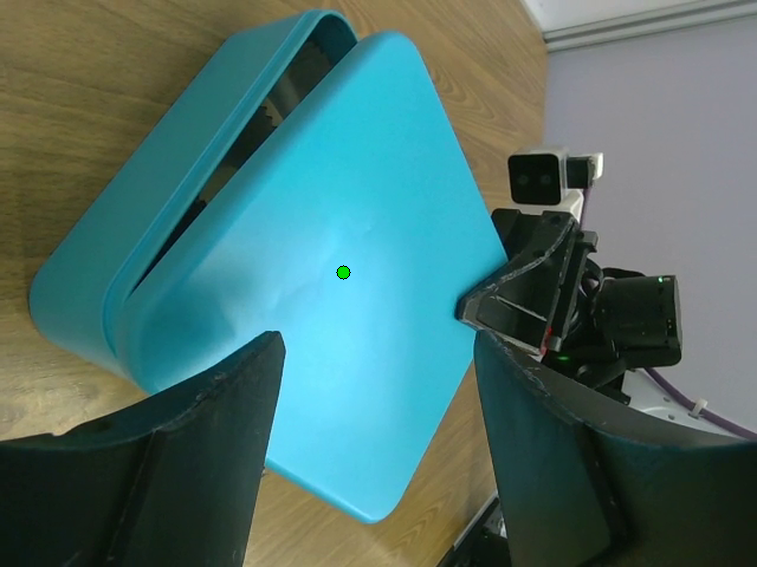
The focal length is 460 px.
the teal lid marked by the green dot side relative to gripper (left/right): Left
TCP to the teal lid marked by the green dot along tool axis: 4.9 cm
